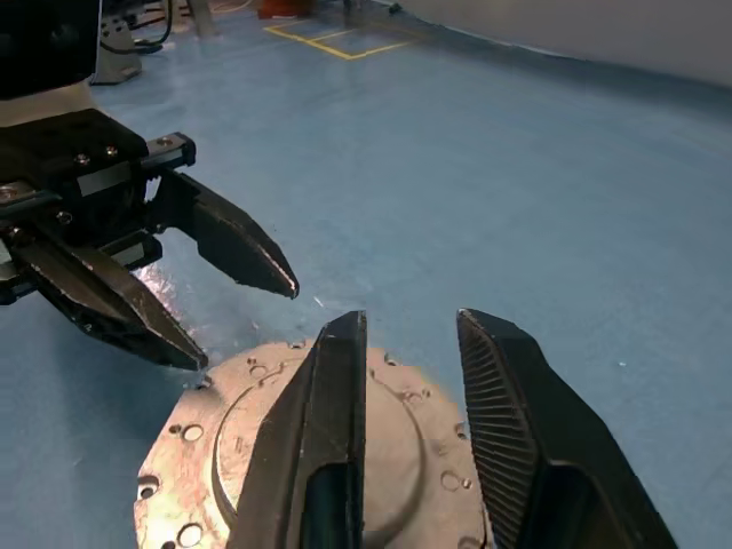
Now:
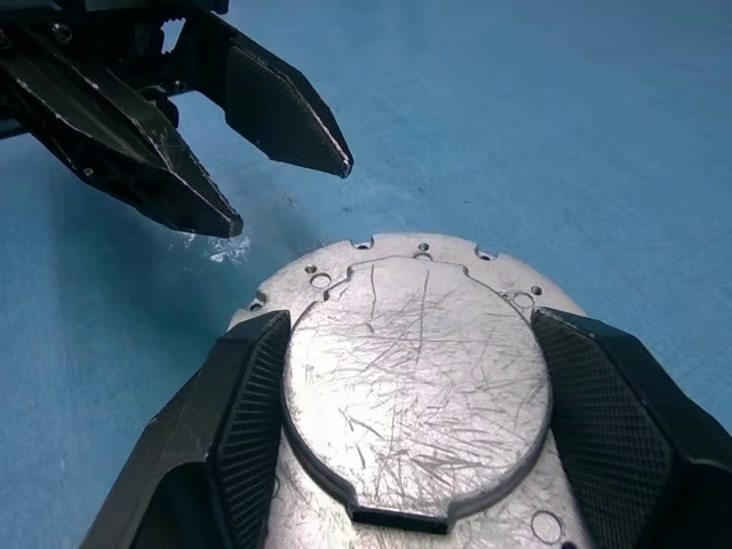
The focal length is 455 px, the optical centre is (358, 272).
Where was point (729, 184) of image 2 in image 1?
[613, 269]
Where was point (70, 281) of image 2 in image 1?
[65, 413]
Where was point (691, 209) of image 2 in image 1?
[583, 295]
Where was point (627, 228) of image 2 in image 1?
[530, 317]
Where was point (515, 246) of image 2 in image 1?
[437, 344]
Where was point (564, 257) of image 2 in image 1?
hidden
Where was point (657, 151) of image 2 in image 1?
[555, 245]
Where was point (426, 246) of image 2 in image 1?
hidden
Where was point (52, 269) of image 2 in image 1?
[50, 403]
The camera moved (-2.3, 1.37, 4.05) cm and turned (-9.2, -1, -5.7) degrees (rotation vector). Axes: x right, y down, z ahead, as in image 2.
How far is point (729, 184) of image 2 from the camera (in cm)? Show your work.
In image 1: (613, 269)
Lens distortion: small
Corrected for the turn = (613, 269) rotated by (9.2, 1, 5.7) degrees = (629, 221)
Shift in x = 629 − 729 = -100 px
Pixels from centre = 629 − 358 = 271 px
Depth = (focal length × move right − pixels from centre × move ahead) / shift = (455 × (-2.3) − 271 × 4.05) / (-100) = (-1046.5 − 1097.55) / (-100) = -2144.05 / (-100) = 21.4 cm
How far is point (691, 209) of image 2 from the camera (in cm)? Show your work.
In image 1: (583, 295)
Lens distortion: small
Corrected for the turn = (583, 295) rotated by (9.2, 1, 5.7) degrees = (593, 245)
Shift in x = 593 − 691 = -98 px
Pixels from centre = 593 − 358 = 235 px
Depth = (focal length × move right − pixels from centre × move ahead) / shift = (455 × (-2.3) − 235 × 4.05) / (-98) = (-1046.5 − 951.75) / (-98) = -1998.25 / (-98) = 20.4 cm
